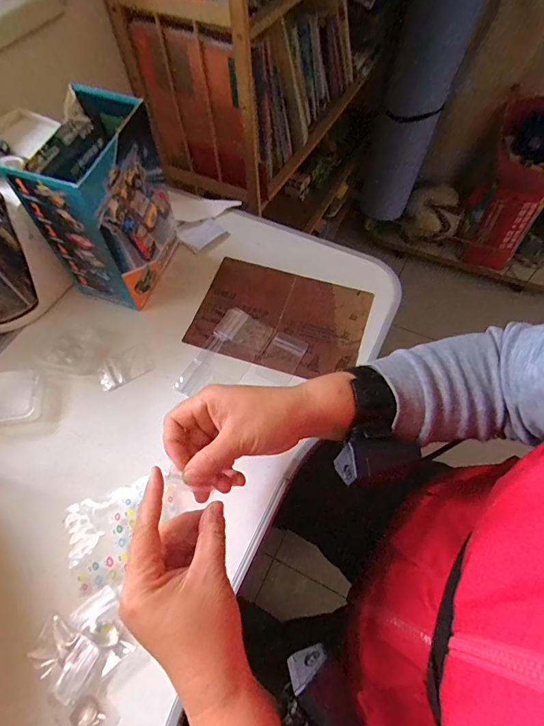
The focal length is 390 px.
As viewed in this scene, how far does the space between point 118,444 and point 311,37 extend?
32.80 inches

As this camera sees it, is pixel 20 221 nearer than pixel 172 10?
Yes

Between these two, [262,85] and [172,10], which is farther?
[262,85]

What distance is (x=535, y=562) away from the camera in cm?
20.7

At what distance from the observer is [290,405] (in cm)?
30.4

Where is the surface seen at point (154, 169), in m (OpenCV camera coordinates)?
(-0.123, -0.203, 0.407)

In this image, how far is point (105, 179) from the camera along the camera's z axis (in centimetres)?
33.4

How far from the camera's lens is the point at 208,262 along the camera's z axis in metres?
0.507

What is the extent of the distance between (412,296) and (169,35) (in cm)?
130.4

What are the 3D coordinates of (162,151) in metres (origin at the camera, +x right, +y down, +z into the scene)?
(-0.209, -0.404, 0.742)

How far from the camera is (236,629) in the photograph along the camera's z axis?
247 mm

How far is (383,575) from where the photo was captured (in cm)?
37.6

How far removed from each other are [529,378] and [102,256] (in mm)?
391

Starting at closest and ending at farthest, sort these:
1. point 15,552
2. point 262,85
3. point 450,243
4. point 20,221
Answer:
point 15,552 → point 20,221 → point 262,85 → point 450,243

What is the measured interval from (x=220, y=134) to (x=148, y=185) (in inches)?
13.05

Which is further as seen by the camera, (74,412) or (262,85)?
(262,85)

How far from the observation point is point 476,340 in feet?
1.158

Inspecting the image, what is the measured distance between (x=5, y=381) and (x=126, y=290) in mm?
163

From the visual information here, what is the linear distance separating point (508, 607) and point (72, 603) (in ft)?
1.066

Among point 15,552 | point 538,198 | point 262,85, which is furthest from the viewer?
point 538,198

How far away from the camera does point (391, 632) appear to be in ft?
1.126

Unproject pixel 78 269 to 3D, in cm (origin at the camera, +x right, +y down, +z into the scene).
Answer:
(-21.1, -10.2, 42.3)

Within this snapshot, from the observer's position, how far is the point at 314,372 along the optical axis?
428 millimetres
